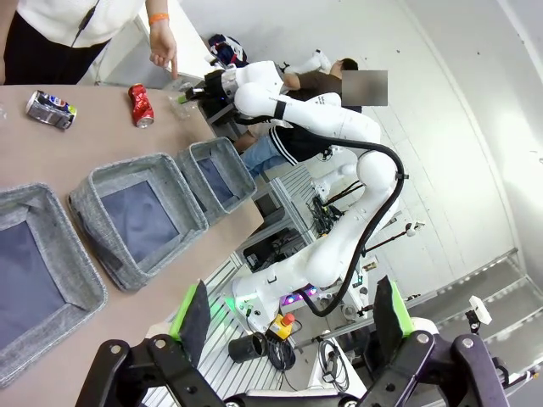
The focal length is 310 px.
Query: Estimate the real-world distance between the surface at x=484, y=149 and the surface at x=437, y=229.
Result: Measured in 3D, the distance from the surface at x=484, y=149 to the surface at x=437, y=229 is 1.08 m.
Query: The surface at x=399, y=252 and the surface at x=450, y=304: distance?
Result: The 3D distance between the surface at x=399, y=252 and the surface at x=450, y=304 comes to 0.94 m.
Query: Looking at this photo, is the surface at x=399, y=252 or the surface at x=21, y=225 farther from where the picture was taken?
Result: Comparing how far the surface at x=399, y=252 and the surface at x=21, y=225 are from the camera, the farther is the surface at x=399, y=252.
